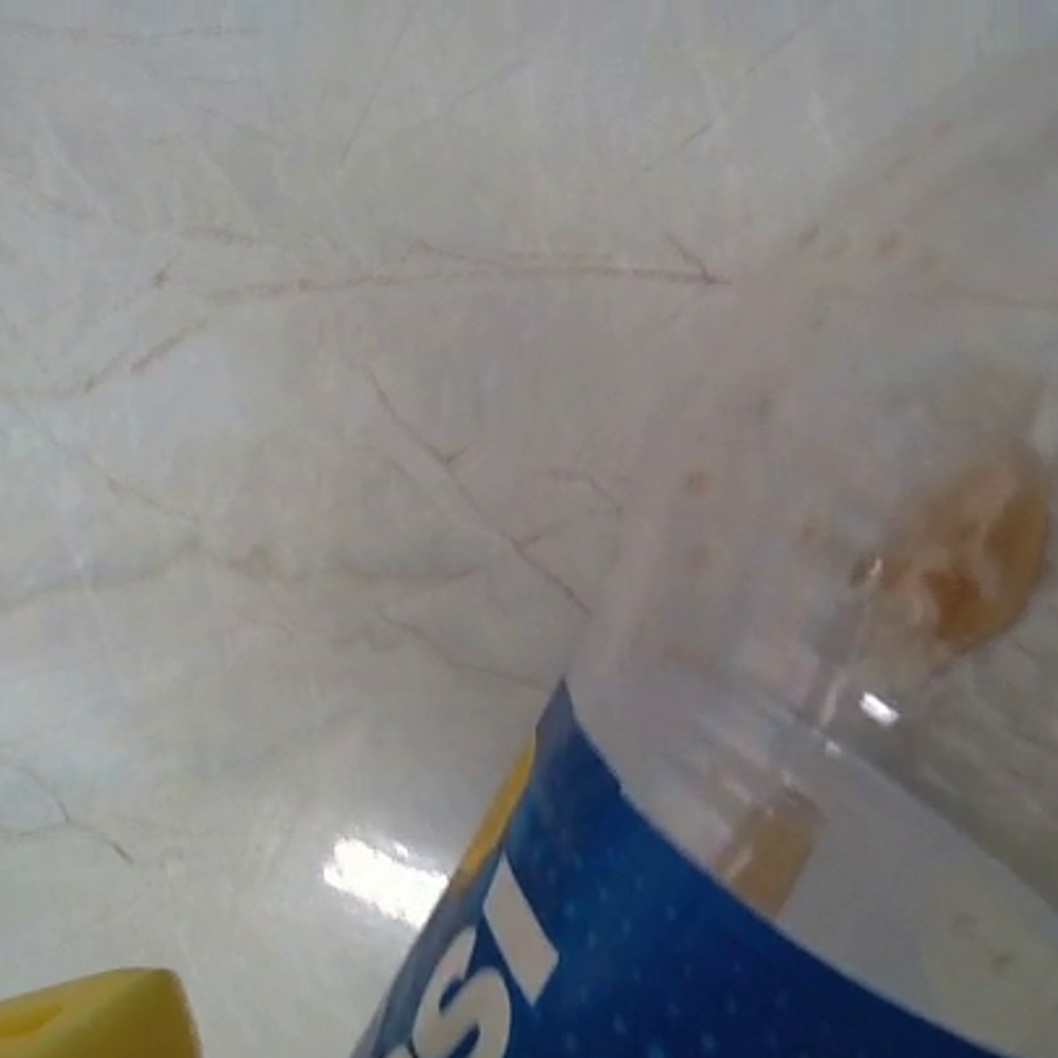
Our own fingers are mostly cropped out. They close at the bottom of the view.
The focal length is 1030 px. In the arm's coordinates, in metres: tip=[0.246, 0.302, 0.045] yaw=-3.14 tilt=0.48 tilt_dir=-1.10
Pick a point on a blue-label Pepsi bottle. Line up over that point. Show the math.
Blue-label Pepsi bottle: pixel (879, 863)
Spot straight below the gripper: (673, 1017)
Error right in the picture ≈ 0.019 m
Error up in the picture ≈ 0.021 m
Picture right, in the arm's axes = (cos(yaw), sin(yaw)) = (cos(-3.14), sin(-3.14)) = (-1.000, -0.002)
Picture up, in the arm's axes = (-sin(yaw), cos(yaw)) = (0.002, -1.000)
Move = error right × picture right + error up × picture up = 0.019 × (-1.000, -0.002) + 0.021 × (0.002, -1.000) = (-0.019, -0.021) m
New position = tip + move = (0.246, 0.302) + (-0.019, -0.021) = (0.227, 0.281) m
Length of the move = √((-0.019)² + (-0.021)²) = 0.028 m
Lined up to begin with (within 0.02 m)? 0.028 ≥ 0.02, so no
